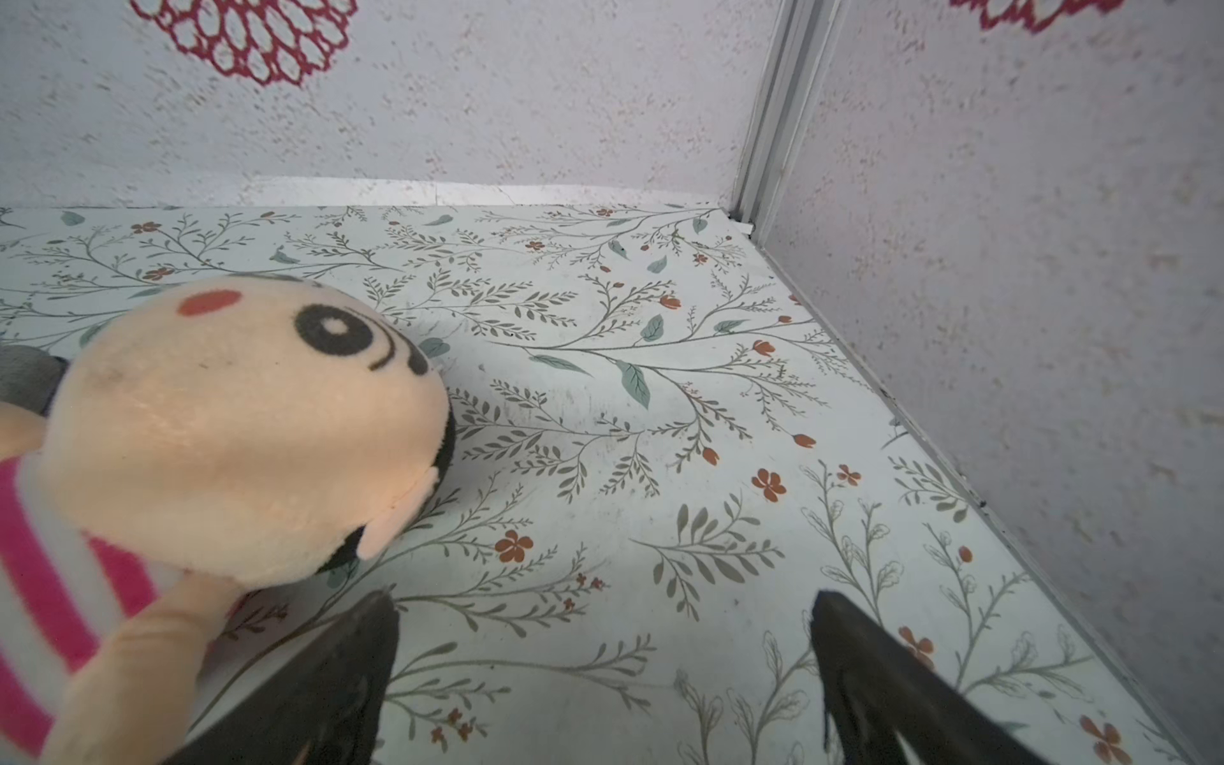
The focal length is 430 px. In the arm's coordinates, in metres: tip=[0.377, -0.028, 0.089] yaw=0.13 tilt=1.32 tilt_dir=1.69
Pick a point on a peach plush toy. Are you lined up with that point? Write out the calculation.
Peach plush toy: pixel (248, 439)
Going straight down, the gripper lands at: (597, 721)
Gap right in the picture ≈ -0.101 m
Gap up in the picture ≈ 0.039 m
Picture right, in the arm's axes = (cos(yaw), sin(yaw)) = (cos(0.13), sin(0.13)) = (0.992, 0.130)
Picture up, in the arm's axes = (-sin(yaw), cos(yaw)) = (-0.130, 0.992)
Move = gap right × picture right + gap up × picture up = -0.101 × (0.992, 0.130) + 0.039 × (-0.130, 0.992) = (-0.105, 0.026) m
Goal = tip + move = (0.377, -0.028) + (-0.105, 0.026) = (0.272, -0.002) m
Distance to move = √((-0.105)² + 0.026²) = 0.108 m
Lined up (within 0.02 m)? 0.108 ≥ 0.02, so no
